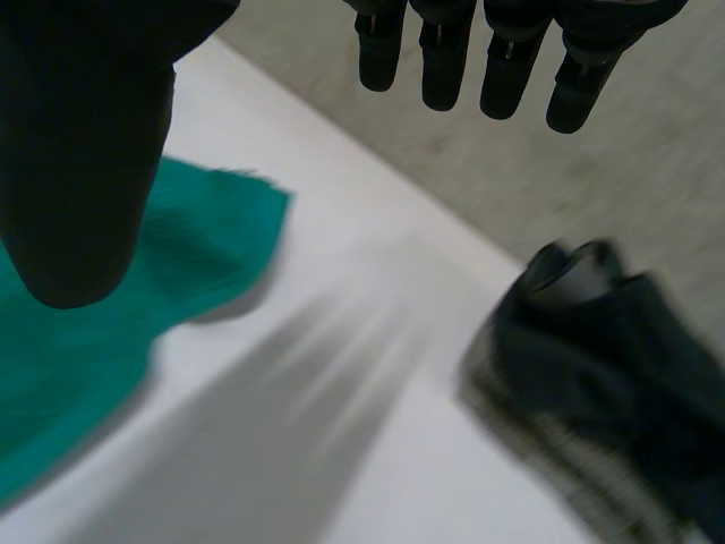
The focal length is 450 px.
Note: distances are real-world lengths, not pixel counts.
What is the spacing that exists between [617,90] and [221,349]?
1.902 ft

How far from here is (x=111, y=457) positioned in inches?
7.47

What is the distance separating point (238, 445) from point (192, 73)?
0.505 meters

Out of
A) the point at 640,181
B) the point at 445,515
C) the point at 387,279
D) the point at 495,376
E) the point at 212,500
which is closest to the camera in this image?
the point at 212,500

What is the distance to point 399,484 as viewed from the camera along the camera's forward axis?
0.256m

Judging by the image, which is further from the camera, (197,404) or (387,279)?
(387,279)

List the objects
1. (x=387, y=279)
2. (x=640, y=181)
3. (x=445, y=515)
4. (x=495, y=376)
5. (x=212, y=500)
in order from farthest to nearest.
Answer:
(x=640, y=181)
(x=387, y=279)
(x=495, y=376)
(x=445, y=515)
(x=212, y=500)

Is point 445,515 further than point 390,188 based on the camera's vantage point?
No

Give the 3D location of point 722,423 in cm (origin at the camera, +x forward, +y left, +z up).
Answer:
(24.6, -20.2, -8.6)

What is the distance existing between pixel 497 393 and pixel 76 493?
258 mm

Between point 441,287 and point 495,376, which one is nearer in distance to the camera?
point 495,376

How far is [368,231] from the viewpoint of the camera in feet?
1.584

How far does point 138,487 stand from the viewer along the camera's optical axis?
0.612 ft

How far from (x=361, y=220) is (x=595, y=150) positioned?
346 millimetres

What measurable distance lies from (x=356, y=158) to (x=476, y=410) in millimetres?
435

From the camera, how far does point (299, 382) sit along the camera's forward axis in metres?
0.274

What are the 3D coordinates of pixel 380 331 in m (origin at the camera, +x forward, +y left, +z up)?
(0.357, -0.017, -0.050)

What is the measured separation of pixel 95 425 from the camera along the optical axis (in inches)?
7.73

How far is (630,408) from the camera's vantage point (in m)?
0.267

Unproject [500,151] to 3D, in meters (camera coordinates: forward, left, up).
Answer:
(0.644, -0.205, 0.169)

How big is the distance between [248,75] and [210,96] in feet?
0.578

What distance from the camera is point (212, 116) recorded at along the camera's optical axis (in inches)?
19.61

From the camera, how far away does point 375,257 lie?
444 mm
